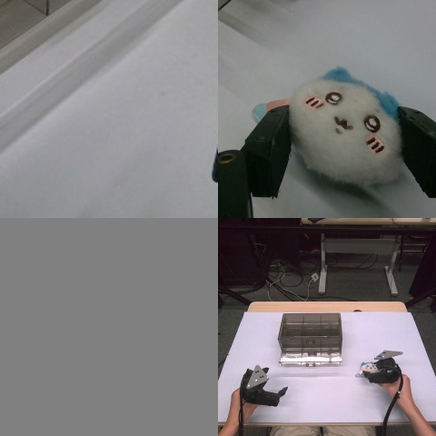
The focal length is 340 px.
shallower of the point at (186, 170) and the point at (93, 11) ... the point at (186, 170)
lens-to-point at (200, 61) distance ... 21.6 cm
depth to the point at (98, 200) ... 15.8 cm
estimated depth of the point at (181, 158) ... 17.6 cm
